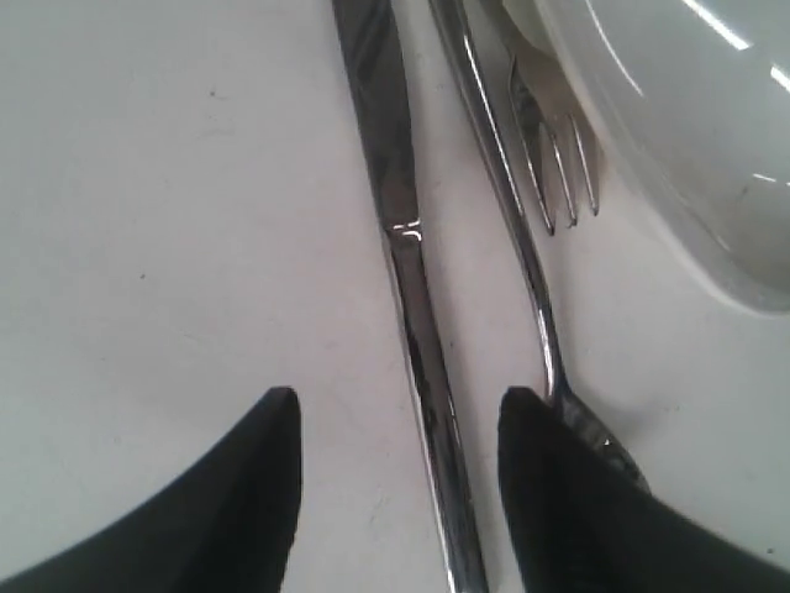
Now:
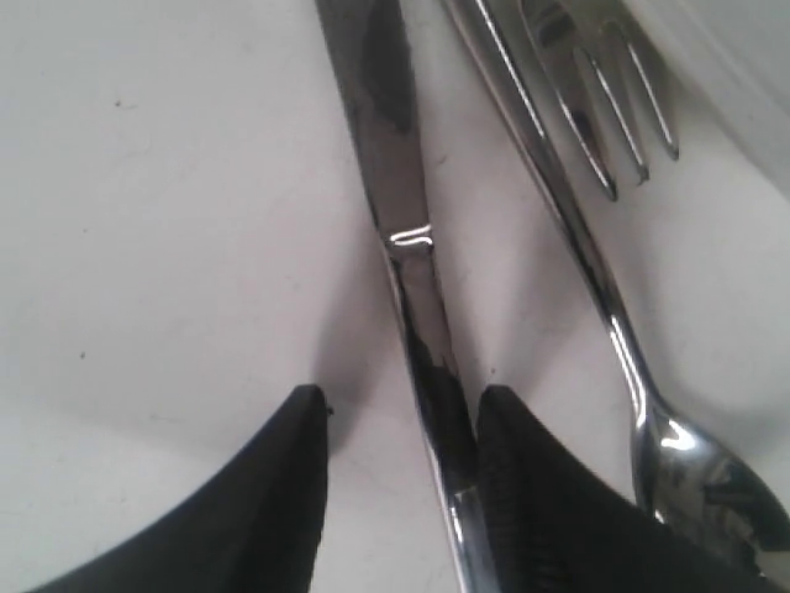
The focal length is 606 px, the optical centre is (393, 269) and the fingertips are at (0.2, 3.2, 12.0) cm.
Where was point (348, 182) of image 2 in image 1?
[365, 181]
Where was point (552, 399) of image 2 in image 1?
[491, 371]
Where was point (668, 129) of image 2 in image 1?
[593, 194]
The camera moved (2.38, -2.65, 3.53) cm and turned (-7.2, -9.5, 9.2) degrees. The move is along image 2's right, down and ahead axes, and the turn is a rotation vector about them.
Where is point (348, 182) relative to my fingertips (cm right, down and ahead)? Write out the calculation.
Match in image 1: (365, 181)
Lens distortion: small
With the camera's turn undone = (365, 181) rotated by (7.2, 9.5, -9.2) degrees = (446, 99)
Disparity in x = 446 - 348 = 98 px
Pixels from centre = 446 - 393 = 53 px
Depth = (focal length · move right - pixels from centre · move ahead) / disparity = (606 · 2.38 - 53 · 3.53) / 98 = (1442.28 - 187.09) / 98 = 1255.19 / 98 = 12.8 cm
Right of the camera = (x - centre x) · depth / focal length = (348 - 393) · 12.8 / 606 = -1.0 cm
Down from the camera = (y - centre y) · depth / focal length = (182 - 269) · 12.8 / 606 = -1.8 cm
Offset = (right, down, depth) - fingertips = (-1.0, -1.8, 12.8) - (0.2, 3.2, 12.0) = (-1.2, -5.0, 0.8) cm
Between the fingers? no
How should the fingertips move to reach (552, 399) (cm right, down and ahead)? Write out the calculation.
Match in image 1: (491, 371)
Lens distortion: small
With the camera's turn undone = (491, 371) rotated by (7.2, 9.5, -9.2) degrees = (605, 271)
Disparity in y = 271 - 399 = -128 px
Pixels from centre = 271 - 269 = 2 px
Depth = (focal length · move down - pixels from centre · move ahead) / disparity = (606 · (-2.65) - 2 · 3.53) / (-128) = (-1605.9 - 7.06) / (-128) = -1612.96 / (-128) = 12.6 cm
Right of the camera = (x - centre x) · depth / focal length = (552 - 393) · 12.6 / 606 = 3.3 cm
Down from the camera = (y - centre y) · depth / focal length = (399 - 269) · 12.6 / 606 = 2.7 cm
Offset = (right, down, depth) - fingertips = (3.3, 2.7, 12.6) - (0.2, 3.2, 12.0) = (3.1, -0.5, 0.6) cm
Between the fingers? maybe
